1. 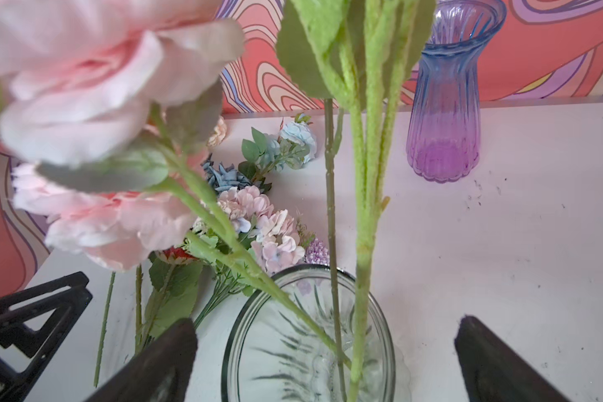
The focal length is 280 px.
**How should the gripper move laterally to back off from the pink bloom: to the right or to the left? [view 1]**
Right.

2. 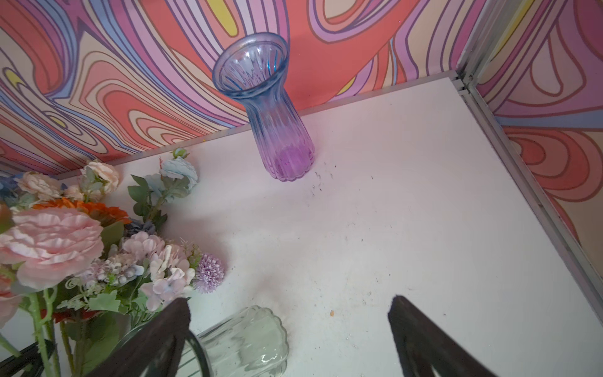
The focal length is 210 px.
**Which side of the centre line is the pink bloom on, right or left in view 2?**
Left.

